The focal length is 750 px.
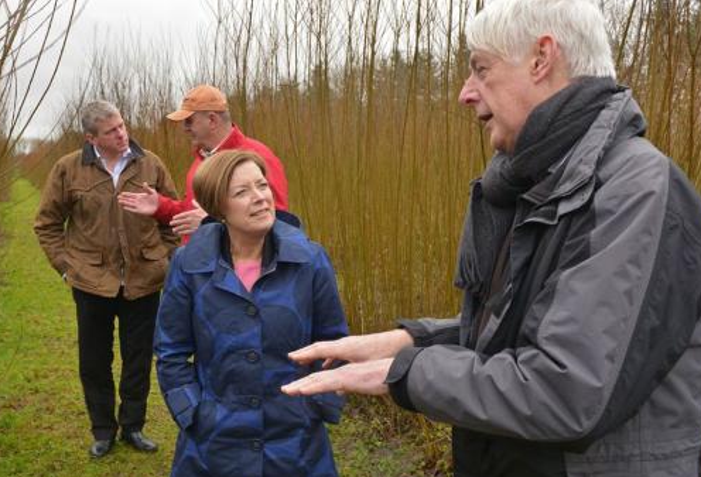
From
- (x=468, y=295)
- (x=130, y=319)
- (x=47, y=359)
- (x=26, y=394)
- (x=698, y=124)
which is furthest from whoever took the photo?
(x=47, y=359)

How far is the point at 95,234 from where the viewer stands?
3.82 m

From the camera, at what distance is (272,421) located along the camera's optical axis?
6.82 ft

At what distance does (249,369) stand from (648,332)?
124 cm

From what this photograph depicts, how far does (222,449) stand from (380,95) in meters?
2.73

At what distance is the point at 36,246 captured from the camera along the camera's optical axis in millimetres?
13120

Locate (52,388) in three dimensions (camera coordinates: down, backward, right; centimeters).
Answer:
(109, -533, -216)

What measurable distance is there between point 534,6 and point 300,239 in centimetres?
115

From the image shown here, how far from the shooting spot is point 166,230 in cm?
406

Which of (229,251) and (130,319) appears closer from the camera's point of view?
(229,251)

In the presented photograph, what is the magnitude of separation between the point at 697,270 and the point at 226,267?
1.33 m

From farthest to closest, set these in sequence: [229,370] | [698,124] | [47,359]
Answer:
[47,359]
[698,124]
[229,370]

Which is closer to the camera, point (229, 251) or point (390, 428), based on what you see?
point (229, 251)

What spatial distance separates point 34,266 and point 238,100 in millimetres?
6646

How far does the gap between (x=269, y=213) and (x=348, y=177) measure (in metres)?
2.41

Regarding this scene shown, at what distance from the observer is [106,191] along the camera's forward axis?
3.84 metres

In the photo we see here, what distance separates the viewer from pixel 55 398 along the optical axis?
5.11 m

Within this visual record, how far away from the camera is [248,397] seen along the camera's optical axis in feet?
6.77

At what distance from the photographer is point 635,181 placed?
1126mm

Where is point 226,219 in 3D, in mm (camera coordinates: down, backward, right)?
(-57, -2232, -372)

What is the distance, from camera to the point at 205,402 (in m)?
2.09

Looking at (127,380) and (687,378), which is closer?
(687,378)

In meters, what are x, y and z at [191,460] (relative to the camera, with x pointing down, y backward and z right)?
(0.63, -2.08, -0.45)
